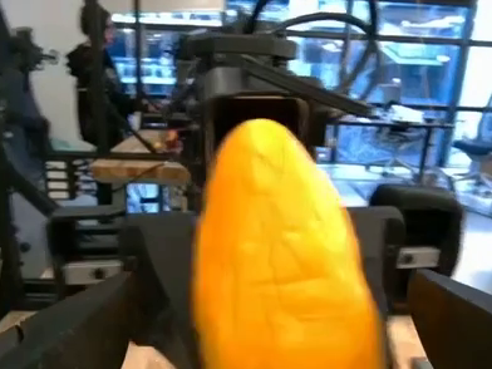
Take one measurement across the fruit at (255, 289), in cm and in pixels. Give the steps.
True span ~ 4.4 cm
Opposite edges: (192, 295), (366, 281)
Span in the image = sqrt((366 - 192)**2 + (295 - 281)**2) = 175 px
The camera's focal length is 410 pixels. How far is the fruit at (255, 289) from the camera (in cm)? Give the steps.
Depth = focal length * true span / span in the image = 410 * 4.4 / 175 = 10.3 cm
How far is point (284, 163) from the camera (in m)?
0.106
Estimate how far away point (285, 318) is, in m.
0.093
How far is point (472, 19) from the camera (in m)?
4.321
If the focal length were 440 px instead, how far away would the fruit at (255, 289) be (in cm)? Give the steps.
Depth = focal length * true span / span in the image = 440 * 4.4 / 175 = 11.1 cm
